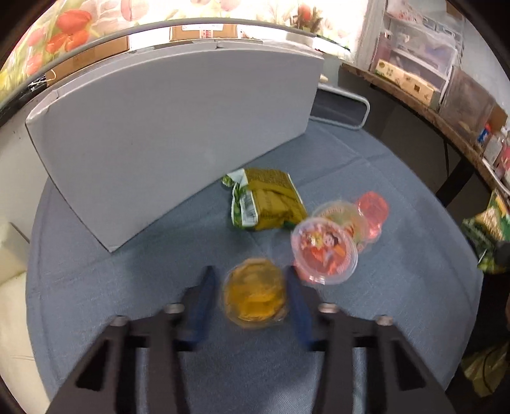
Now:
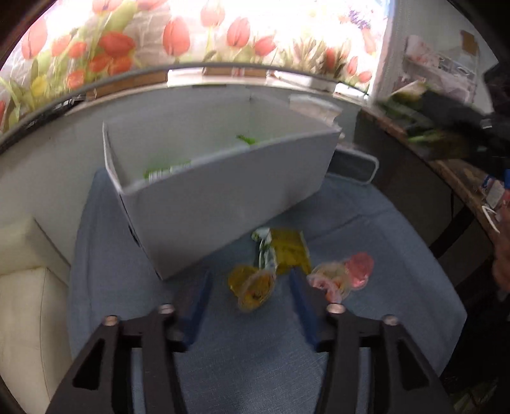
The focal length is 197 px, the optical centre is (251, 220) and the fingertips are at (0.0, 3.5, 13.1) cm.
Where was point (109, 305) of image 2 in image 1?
[57, 291]
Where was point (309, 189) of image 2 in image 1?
[293, 130]
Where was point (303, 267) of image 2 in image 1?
[295, 214]
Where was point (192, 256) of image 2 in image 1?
[150, 216]
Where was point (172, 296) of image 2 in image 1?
[124, 272]
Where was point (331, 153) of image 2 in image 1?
[314, 92]
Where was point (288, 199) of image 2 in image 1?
[267, 142]
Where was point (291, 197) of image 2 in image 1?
[270, 140]
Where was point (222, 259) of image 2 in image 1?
[186, 214]
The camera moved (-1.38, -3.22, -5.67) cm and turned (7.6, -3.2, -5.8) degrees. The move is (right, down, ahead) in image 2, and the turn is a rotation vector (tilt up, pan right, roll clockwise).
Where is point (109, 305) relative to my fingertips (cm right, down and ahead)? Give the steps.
Match in image 1: (57, 291)
Lens distortion: too large to triangulate
Depth ≈ 15.4 cm
Right of the camera ≈ -15.2 cm
Down from the camera ≈ 9.1 cm
Offset = (right, down, depth) - fingertips = (-15.2, 9.1, 15.4) - (0.0, 3.5, 13.1) = (-15.2, 5.6, 2.3) cm
Is that point where the fingertips would close? no
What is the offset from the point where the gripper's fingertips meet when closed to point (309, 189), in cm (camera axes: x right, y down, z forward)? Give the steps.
Match in image 1: (293, 130)
Lens distortion: too large to triangulate
Depth ≈ 29.4 cm
Right of the camera ≈ 9.1 cm
Down from the camera ≈ -5.0 cm
Offset = (right, down, depth) - fingertips = (9.1, -5.0, 29.4) - (0.0, 3.5, 13.1) = (9.1, -8.5, 16.3) cm
Is that point where the fingertips would close? no
